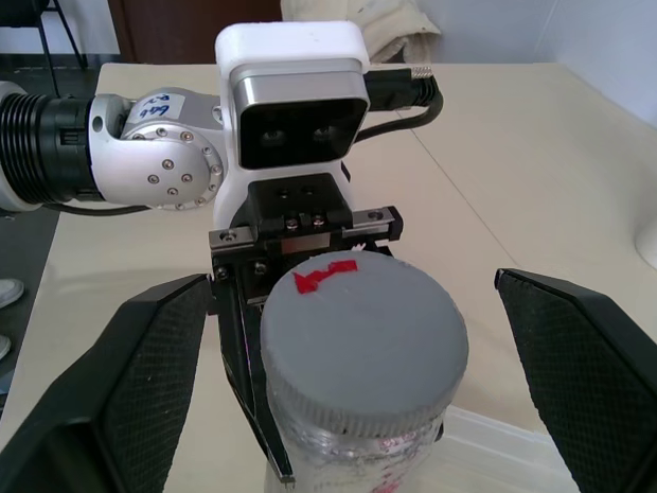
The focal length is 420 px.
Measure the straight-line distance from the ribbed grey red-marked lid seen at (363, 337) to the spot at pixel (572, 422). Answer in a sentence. As the crow flies, the ribbed grey red-marked lid seen at (363, 337) to the spot at pixel (572, 422) is 4.1 centimeters.
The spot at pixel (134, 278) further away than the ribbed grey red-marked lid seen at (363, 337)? Yes
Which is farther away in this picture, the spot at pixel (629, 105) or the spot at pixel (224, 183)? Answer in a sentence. Of the pair the spot at pixel (629, 105) and the spot at pixel (224, 183), the one farther out is the spot at pixel (629, 105).
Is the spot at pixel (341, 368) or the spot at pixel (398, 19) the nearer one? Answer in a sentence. When the spot at pixel (341, 368) and the spot at pixel (398, 19) are compared by distance to the camera, the closer is the spot at pixel (341, 368).
